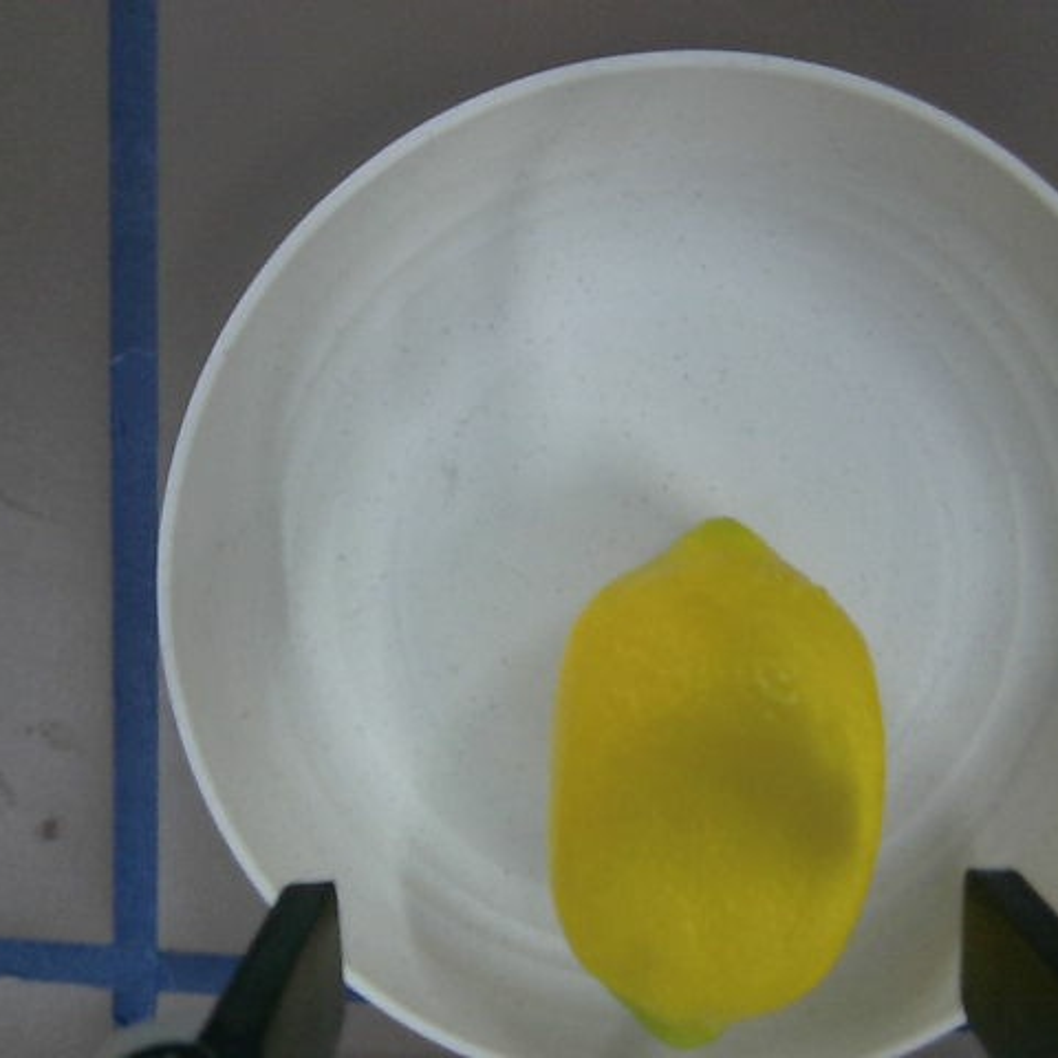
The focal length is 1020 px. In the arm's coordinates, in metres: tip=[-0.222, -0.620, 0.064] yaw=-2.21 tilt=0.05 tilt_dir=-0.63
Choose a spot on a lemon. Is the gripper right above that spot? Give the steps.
Lemon: at (717, 779)
Where the gripper would land: (644, 893)
Gap right in the picture ≈ 0.011 m
Gap up in the picture ≈ 0.018 m
Picture right, in the arm's axes = (cos(yaw), sin(yaw)) = (cos(-2.21), sin(-2.21)) = (-0.597, -0.803)
Picture up, in the arm's axes = (-sin(yaw), cos(yaw)) = (0.803, -0.597)
Move = gap right * picture right + gap up * picture up = 0.011 * (-0.597, -0.803) + 0.018 * (0.803, -0.597) = (0.008, -0.020) m
Goal = tip + move = (-0.222, -0.620) + (0.008, -0.020) = (-0.214, -0.640) m
Distance to move = sqrt(0.008^2 + (-0.020)^2) = 0.022 m
Lined up (within 0.02 m)? 0.022 >= 0.02, so no
